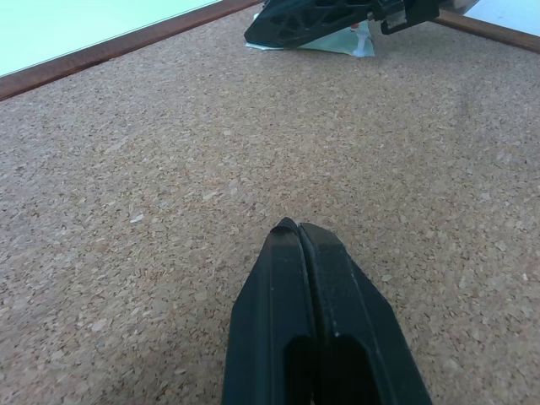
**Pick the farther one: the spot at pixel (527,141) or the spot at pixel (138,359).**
the spot at pixel (527,141)

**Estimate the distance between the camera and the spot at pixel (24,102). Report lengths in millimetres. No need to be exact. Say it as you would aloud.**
one hundred fifty-four millimetres

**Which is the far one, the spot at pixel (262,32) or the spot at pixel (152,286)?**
the spot at pixel (262,32)

